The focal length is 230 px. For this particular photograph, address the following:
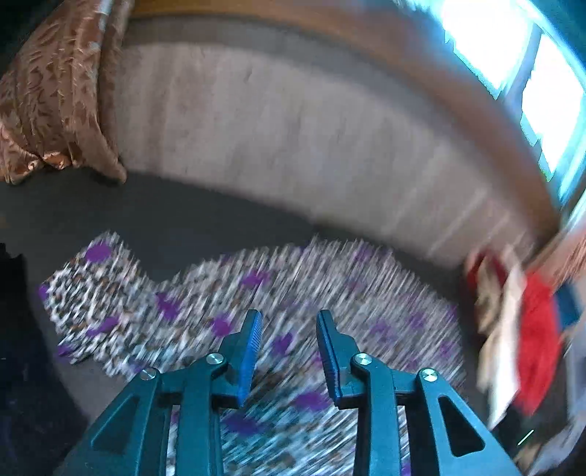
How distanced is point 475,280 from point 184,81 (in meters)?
0.760

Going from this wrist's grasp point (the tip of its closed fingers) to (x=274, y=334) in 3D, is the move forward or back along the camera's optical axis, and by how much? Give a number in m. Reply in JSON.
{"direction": "forward", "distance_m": 0.126}

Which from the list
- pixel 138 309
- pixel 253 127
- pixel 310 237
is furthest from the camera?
pixel 310 237

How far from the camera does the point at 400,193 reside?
0.400m

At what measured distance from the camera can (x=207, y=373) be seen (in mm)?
69

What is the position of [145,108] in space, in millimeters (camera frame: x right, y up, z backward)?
(-217, 217, -233)

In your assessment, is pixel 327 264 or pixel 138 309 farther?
pixel 327 264

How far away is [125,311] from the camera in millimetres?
203

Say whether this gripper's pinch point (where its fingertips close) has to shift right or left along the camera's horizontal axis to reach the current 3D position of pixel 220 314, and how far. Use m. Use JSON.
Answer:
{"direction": "left", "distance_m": 0.082}

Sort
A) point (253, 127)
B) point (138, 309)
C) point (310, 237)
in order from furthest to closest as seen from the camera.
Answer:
point (310, 237), point (253, 127), point (138, 309)

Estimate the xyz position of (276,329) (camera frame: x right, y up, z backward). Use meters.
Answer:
(-0.017, -0.093, -0.261)

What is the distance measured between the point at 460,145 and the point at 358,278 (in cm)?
32.5

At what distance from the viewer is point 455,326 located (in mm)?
377

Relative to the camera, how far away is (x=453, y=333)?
36.2cm

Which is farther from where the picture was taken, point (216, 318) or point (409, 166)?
point (409, 166)

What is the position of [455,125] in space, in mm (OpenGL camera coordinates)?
(288, 222, -267)

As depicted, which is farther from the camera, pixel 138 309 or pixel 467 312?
pixel 467 312

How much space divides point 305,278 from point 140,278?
0.229m

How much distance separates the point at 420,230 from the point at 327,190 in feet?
0.845

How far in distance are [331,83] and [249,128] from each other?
138 mm

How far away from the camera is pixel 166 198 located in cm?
33.0

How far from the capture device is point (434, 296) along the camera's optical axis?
412 mm

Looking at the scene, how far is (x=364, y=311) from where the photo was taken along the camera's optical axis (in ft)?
1.058

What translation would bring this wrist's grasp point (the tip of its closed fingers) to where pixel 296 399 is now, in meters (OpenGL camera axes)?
(0.006, -0.125, -0.079)

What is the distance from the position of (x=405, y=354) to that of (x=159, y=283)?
36.2cm

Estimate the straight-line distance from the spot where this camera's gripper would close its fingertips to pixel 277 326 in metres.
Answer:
0.146

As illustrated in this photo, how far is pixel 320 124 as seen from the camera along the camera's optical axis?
0.296 m
